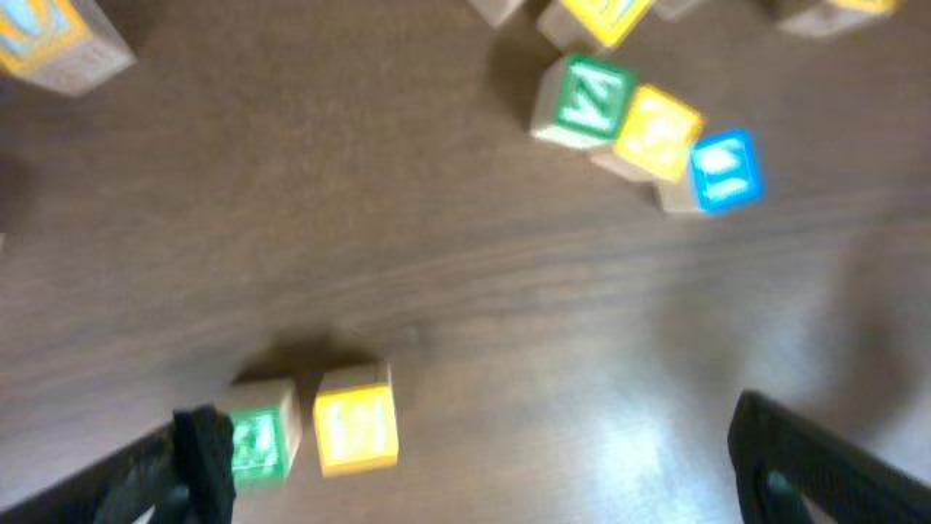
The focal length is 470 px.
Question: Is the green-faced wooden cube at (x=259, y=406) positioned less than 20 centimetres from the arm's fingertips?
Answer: Yes

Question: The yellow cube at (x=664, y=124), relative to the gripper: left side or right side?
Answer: right

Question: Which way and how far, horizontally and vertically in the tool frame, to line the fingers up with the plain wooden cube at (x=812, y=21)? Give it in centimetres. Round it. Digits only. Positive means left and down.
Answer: [-17, -8]

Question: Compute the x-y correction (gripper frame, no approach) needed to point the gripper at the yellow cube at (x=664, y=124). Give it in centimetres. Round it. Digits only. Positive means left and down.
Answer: [-8, -4]

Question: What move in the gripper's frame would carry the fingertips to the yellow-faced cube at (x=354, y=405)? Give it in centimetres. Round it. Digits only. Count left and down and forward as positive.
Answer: [+4, +6, +8]

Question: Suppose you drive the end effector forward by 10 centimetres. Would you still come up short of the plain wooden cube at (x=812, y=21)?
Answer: Yes

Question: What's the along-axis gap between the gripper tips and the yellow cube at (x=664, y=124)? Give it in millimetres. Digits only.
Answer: 134

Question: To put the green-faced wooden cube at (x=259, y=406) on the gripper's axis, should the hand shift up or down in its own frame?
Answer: down

